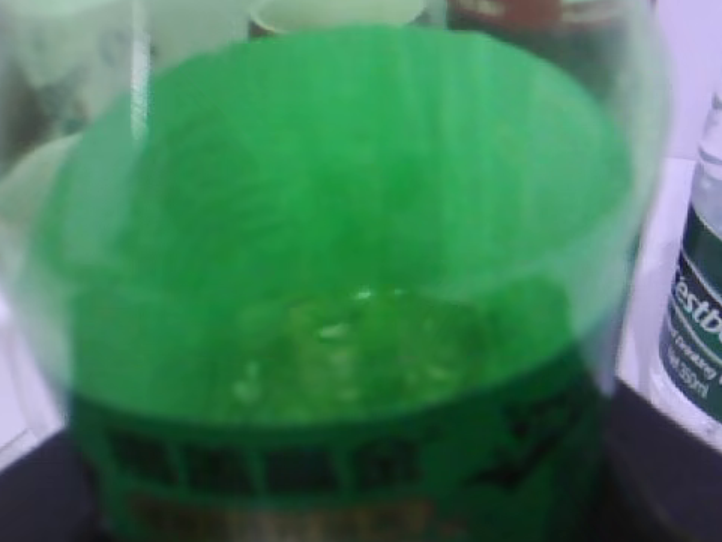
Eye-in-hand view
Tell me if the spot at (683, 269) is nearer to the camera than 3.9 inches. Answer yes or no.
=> no
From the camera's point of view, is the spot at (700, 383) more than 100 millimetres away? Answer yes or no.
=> yes
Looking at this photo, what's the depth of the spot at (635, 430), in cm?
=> It's 8.3 centimetres away.
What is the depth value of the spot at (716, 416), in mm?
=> I'd estimate 181 millimetres.
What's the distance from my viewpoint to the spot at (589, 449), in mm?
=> Looks like 79 millimetres.
